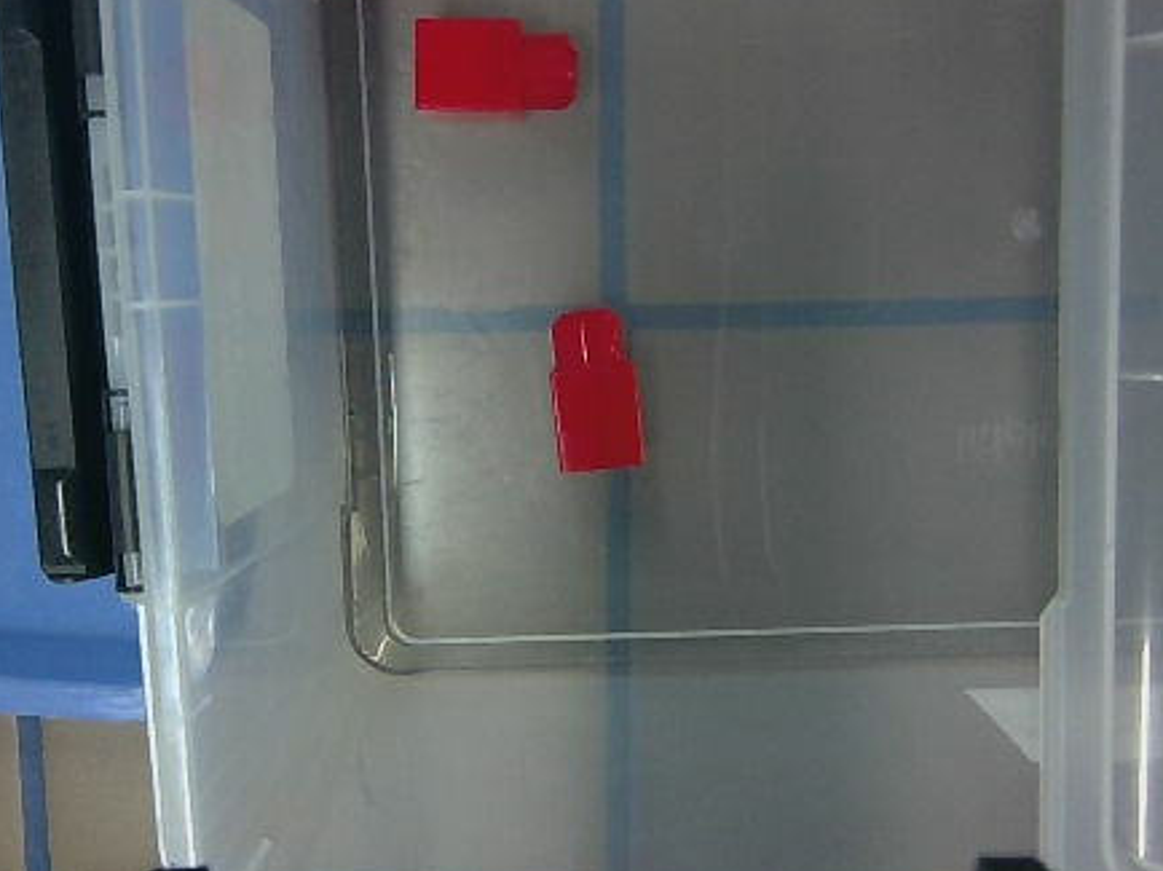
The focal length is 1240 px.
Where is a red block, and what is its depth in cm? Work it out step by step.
Location: (598, 403)
Endpoints: (586, 309), (603, 469)
Apparent size = √((603 − 586)² + (469 − 309)²) = 161 px
True size ≈ 5.8 cm
Distance = focal length × true size ÷ apparent size = 1240 × 5.8 ÷ 161 = 44.7 cm
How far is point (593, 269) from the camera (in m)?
0.47
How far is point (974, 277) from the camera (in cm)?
46.5
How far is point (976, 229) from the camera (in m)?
0.46
